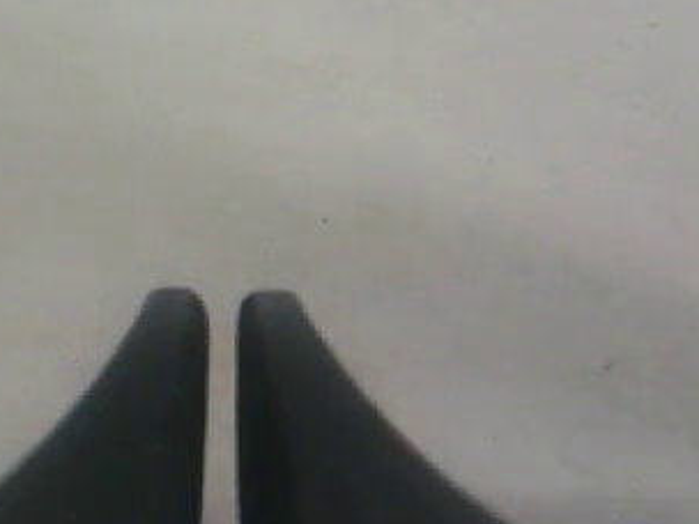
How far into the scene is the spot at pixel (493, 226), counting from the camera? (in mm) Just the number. 487
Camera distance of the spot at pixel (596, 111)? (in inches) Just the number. 23.0
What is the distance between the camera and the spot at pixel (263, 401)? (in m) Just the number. 0.092
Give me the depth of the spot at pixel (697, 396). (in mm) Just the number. 435
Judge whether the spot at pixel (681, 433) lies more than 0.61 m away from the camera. No.
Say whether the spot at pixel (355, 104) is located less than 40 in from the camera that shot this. Yes.
